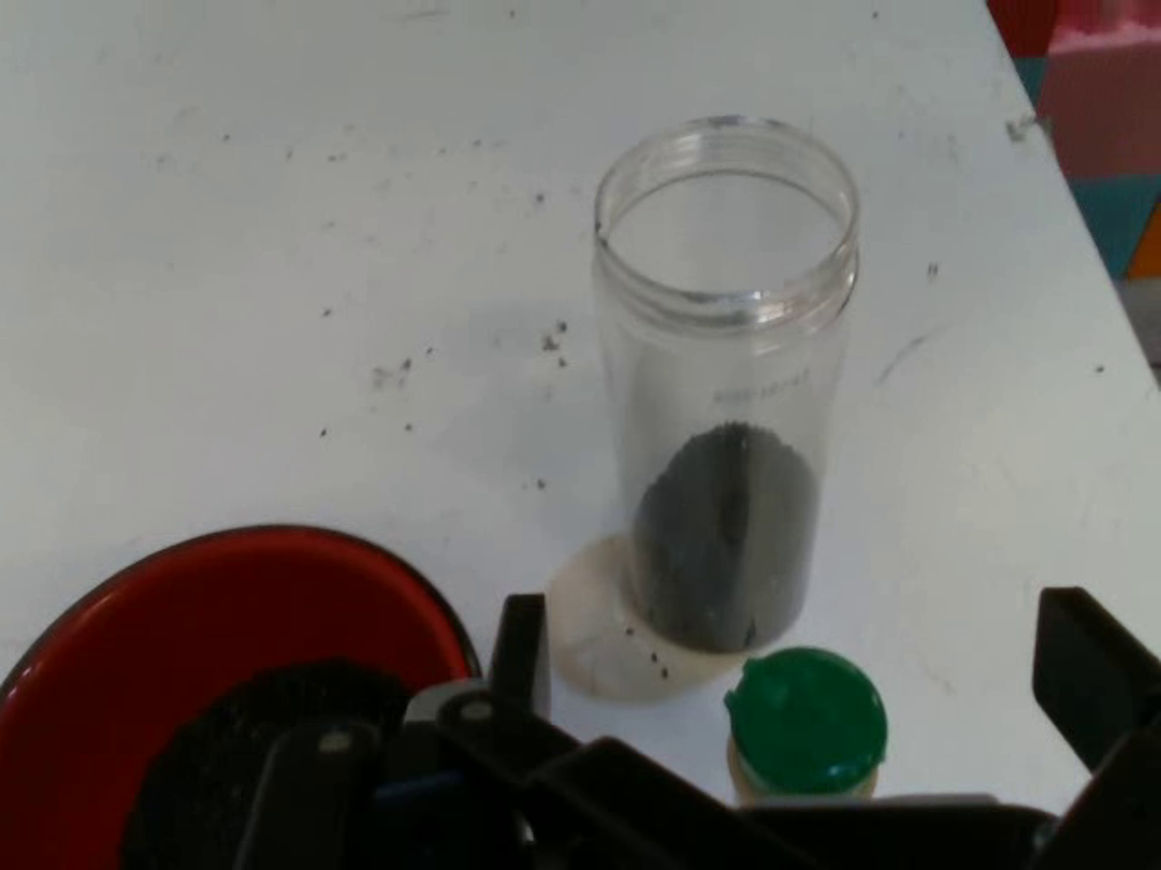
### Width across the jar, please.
6.0 cm

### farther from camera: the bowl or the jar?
the bowl

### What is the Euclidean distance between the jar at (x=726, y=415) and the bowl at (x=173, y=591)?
19.5 cm

